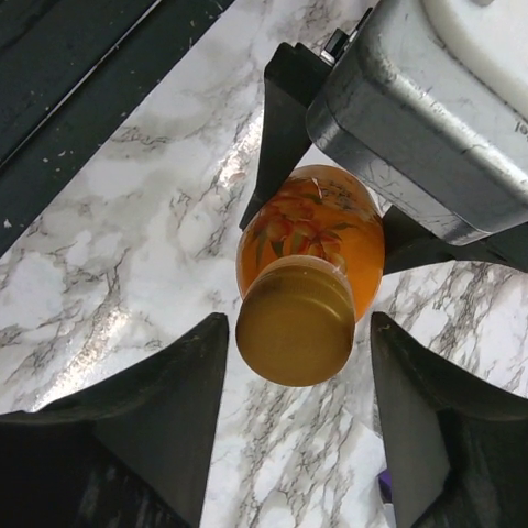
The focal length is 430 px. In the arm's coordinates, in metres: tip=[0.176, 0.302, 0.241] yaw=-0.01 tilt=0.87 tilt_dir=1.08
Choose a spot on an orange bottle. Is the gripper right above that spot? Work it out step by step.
Orange bottle: at (310, 248)
Spot straight below the gripper: (297, 323)
Offset right in the image ≈ 0.011 m
Offset up in the image ≈ 0.025 m
Image right, in the arm's axes = (cos(yaw), sin(yaw)) = (cos(-0.01), sin(-0.01)) = (1.000, -0.010)
Image up, in the arm's axes = (-sin(yaw), cos(yaw)) = (0.010, 1.000)
Move = offset right × image right + offset up × image up = 0.011 × (1.000, -0.010) + 0.025 × (0.010, 1.000) = (0.011, 0.025) m
New position = tip + move = (0.176, 0.302) + (0.011, 0.025) = (0.187, 0.327) m
Distance to move = √(0.011² + 0.025²) = 0.027 m
Lined up (within 0.02 m)? 0.027 ≥ 0.02, so no
